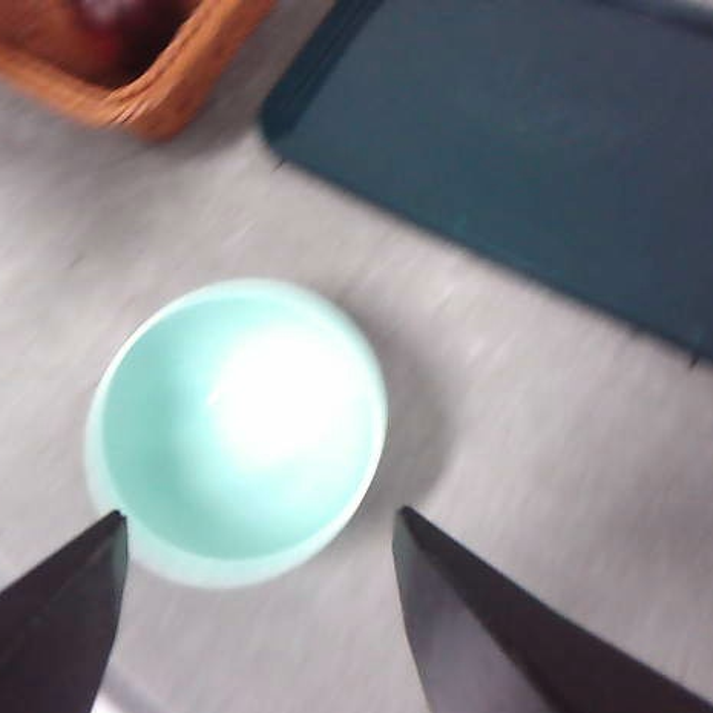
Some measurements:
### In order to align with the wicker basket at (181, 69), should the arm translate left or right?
Left

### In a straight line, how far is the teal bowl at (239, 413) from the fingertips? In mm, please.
210 mm

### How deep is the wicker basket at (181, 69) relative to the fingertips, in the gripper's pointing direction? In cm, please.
25.3 cm

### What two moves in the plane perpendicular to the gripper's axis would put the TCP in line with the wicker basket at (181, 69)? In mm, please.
Left: 36 mm, up: 84 mm

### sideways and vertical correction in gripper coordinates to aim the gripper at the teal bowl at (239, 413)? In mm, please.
Left: 9 mm, down: 70 mm

